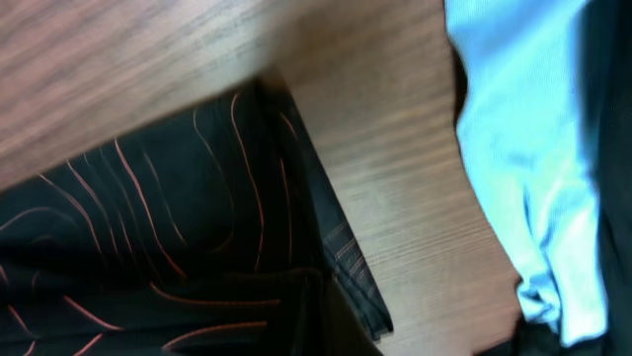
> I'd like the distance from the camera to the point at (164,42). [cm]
It's 13.9 cm away.
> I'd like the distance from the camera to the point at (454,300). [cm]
It's 23.4 cm away.
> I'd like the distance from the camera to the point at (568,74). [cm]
It's 15.1 cm away.
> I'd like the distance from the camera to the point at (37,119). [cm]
It's 15.3 cm away.
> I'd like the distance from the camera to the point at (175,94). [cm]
It's 15.0 cm away.
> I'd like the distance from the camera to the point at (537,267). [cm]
It's 20.8 cm away.
